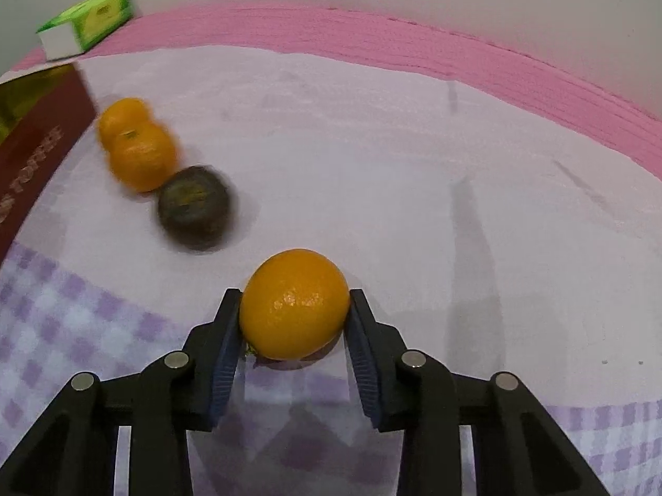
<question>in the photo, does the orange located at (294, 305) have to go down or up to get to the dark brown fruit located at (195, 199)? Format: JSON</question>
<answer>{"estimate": "up"}</answer>
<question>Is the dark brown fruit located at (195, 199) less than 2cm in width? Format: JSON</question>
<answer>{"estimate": false}</answer>
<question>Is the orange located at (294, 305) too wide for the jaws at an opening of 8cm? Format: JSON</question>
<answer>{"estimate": false}</answer>
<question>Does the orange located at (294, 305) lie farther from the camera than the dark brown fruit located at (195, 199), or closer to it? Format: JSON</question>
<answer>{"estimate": "closer"}</answer>
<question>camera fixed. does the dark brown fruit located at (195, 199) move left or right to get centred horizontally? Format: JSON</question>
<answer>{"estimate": "right"}</answer>
